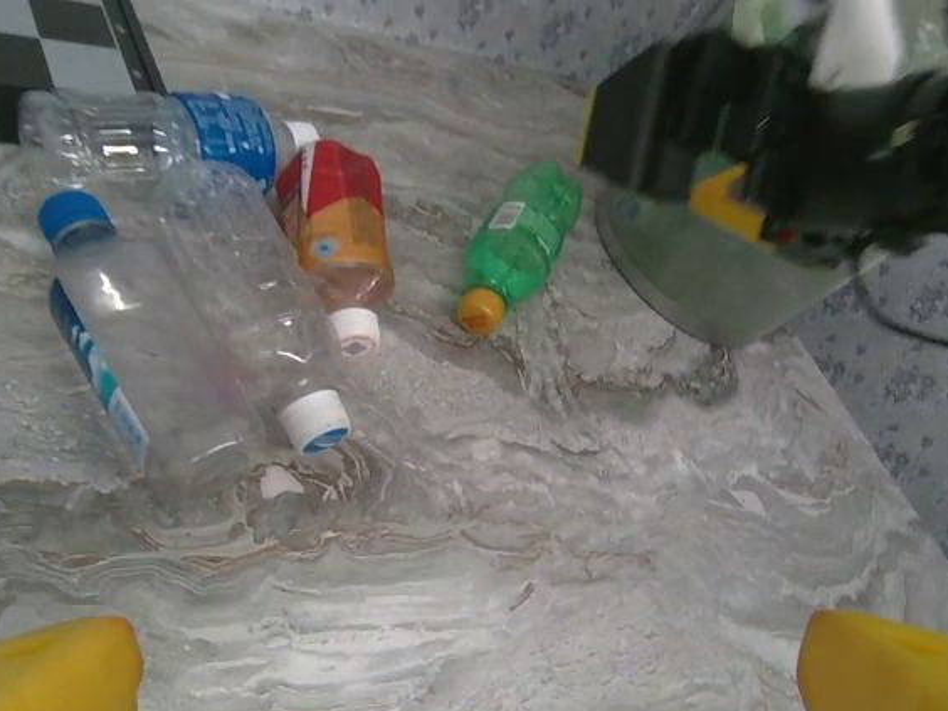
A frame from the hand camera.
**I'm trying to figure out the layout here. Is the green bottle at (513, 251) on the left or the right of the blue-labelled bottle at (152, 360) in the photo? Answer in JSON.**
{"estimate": "right"}

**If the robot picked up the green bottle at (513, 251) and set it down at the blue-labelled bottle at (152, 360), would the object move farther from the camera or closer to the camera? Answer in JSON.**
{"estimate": "closer"}

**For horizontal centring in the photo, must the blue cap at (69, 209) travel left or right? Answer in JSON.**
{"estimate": "right"}

